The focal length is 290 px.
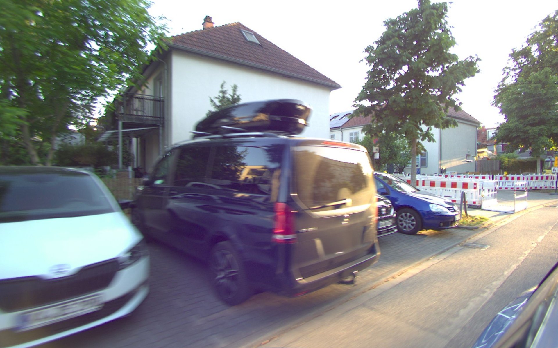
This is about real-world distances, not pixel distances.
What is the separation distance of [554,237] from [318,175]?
714 cm

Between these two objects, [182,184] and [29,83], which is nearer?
[182,184]

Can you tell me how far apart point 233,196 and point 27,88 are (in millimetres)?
10064

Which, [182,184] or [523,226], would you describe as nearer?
[182,184]

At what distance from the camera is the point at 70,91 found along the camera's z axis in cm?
871

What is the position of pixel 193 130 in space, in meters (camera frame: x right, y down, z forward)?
(-1.23, -0.59, 4.34)

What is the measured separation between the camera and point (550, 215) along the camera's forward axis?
9.78 meters

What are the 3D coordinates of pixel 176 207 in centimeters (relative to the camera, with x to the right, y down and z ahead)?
(-143, 51, 415)

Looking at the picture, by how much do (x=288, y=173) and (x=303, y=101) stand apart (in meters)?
1.36

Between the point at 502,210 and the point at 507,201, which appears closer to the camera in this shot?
the point at 502,210

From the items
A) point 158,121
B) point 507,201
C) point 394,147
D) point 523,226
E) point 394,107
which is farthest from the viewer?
point 394,147

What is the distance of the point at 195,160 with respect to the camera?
13.3 feet

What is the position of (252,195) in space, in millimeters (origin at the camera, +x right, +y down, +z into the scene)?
(-239, 252, 2983)

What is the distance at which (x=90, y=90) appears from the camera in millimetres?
8543

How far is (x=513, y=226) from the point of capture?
25.8 feet

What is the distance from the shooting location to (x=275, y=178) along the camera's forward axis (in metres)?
2.79

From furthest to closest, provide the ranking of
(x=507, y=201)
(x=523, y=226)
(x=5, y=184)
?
(x=507, y=201), (x=523, y=226), (x=5, y=184)

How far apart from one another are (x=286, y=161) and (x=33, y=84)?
10634 mm

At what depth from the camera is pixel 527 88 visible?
19.5m

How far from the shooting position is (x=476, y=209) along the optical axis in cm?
1085

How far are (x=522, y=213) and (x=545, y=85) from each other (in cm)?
1576

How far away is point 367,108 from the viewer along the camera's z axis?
400 inches

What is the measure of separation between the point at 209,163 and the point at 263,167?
1099 millimetres
